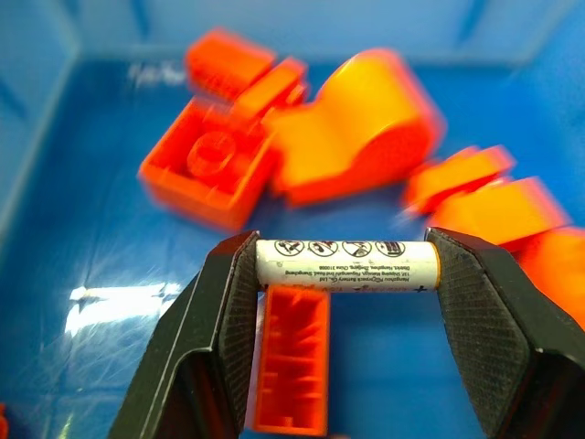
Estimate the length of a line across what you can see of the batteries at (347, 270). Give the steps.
Real size ≈ 1.3 cm
Edge pixels: (347, 242), (347, 291)
Apparent size = 291 - 242 = 49 px
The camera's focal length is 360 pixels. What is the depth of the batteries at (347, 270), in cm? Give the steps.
Depth = focal length · real size / apparent size = 360 · 1.3 / 49 = 9.6 cm
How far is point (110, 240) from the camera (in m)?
0.128
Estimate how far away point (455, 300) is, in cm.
8.6
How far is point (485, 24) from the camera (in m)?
0.170
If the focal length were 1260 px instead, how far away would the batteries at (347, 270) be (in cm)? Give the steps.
Depth = focal length · real size / apparent size = 1260 · 1.3 / 49 = 33.4 cm
